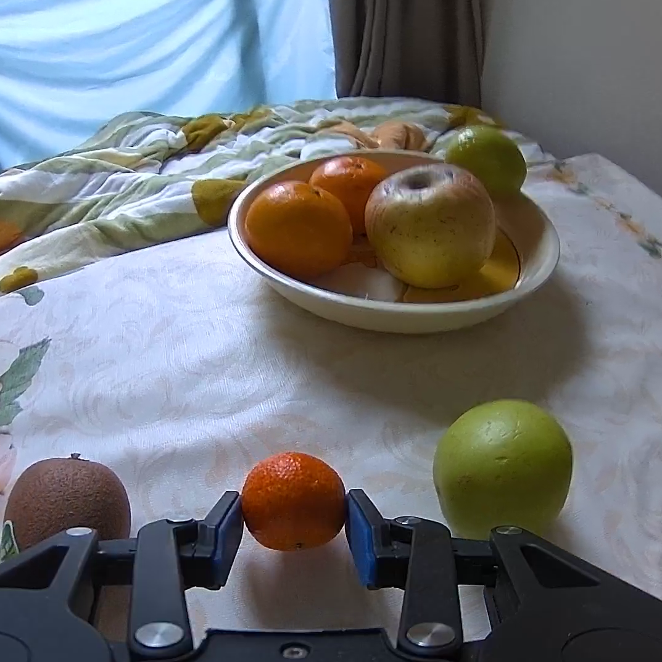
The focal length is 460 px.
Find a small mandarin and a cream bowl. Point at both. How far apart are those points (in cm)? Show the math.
Small mandarin: pixel (292, 501), depth ~ 12.6 cm
Cream bowl: pixel (419, 314), depth ~ 19.2 cm
Offset in the image plane ~ 8.4 cm
Depth offset = 19.2 - 12.6 = 6.6 cm
Distance = sqrt(offset in the image plane**2 + depth offset**2) = sqrt(8.4**2 + 6.6**2) = 10.7 cm
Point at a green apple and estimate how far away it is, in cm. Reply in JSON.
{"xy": [504, 467], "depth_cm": 12.9}
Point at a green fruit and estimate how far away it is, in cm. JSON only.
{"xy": [487, 157], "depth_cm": 23.4}
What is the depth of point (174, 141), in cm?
89.7
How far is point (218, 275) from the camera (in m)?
0.273
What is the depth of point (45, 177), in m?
0.694
